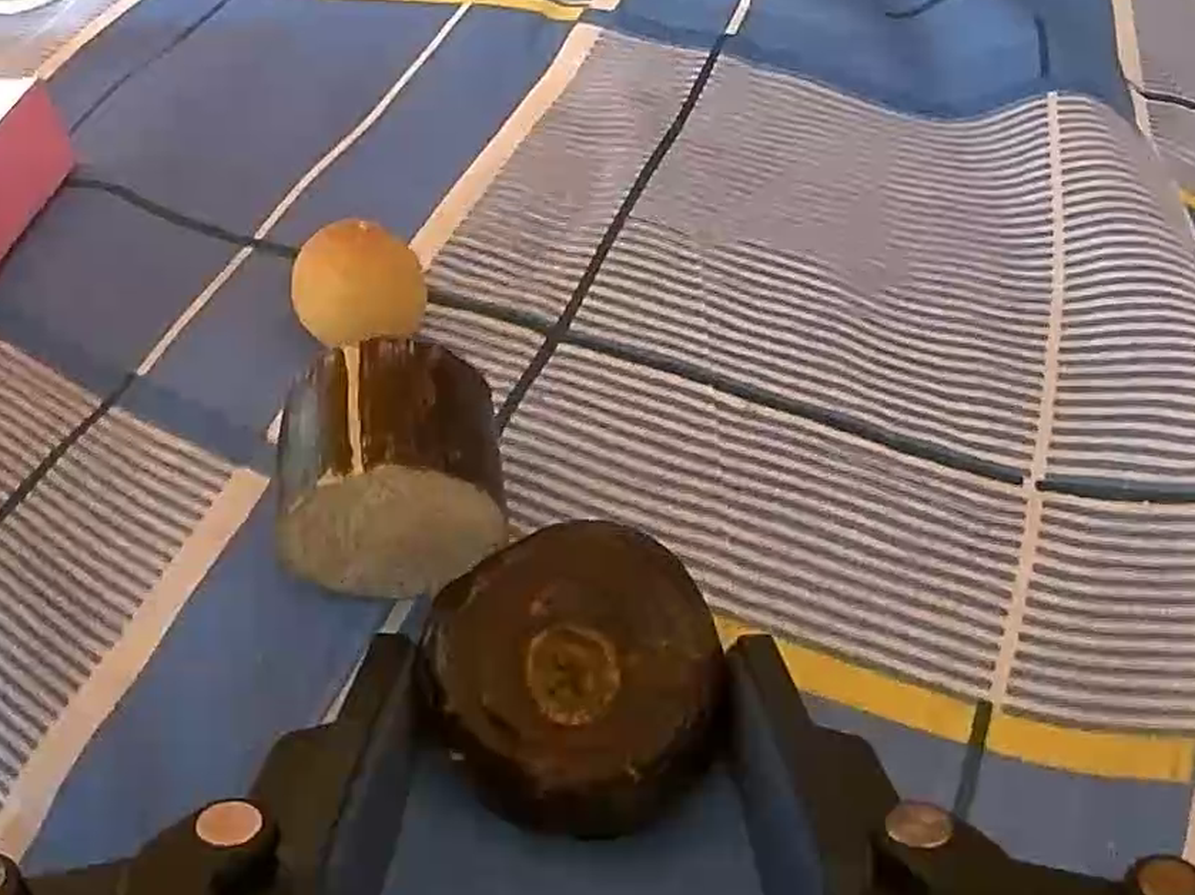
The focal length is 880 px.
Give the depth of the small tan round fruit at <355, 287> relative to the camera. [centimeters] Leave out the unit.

15.7

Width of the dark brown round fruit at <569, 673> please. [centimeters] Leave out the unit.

3.7

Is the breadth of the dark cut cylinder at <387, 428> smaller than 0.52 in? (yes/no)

no

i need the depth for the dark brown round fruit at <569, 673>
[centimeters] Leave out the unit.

10.7

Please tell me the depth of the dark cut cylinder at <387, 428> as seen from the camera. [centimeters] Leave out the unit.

11.7

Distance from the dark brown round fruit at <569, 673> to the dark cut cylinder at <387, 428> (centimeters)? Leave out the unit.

4.1

